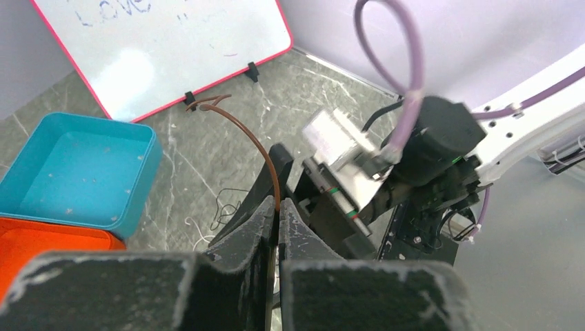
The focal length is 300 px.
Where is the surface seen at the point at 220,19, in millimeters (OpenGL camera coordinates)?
(-145, 299, -600)

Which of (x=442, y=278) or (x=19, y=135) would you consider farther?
(x=19, y=135)

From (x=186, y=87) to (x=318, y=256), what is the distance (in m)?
0.583

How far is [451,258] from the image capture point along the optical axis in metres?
0.528

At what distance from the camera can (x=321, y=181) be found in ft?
0.773

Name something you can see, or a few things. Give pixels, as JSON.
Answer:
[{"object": "thin brown cable", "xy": [258, 145]}]

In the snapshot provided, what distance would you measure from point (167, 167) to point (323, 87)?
385 millimetres

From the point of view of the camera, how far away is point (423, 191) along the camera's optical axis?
0.314 meters

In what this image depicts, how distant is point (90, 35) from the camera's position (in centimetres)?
50.4

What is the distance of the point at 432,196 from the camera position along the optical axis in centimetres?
30.9

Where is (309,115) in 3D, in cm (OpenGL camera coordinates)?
(3.8, 11.2, -64.4)

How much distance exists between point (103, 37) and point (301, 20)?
0.436 metres

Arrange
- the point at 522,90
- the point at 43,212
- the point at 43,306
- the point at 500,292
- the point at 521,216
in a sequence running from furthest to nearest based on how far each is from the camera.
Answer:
the point at 521,216 > the point at 500,292 > the point at 43,212 > the point at 522,90 > the point at 43,306

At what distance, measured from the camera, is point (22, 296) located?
0.031m

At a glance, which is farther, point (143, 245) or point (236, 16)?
point (236, 16)

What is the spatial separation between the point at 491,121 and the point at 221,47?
0.506m

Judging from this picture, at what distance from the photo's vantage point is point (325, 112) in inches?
7.70

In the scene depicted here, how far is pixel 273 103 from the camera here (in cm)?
64.6
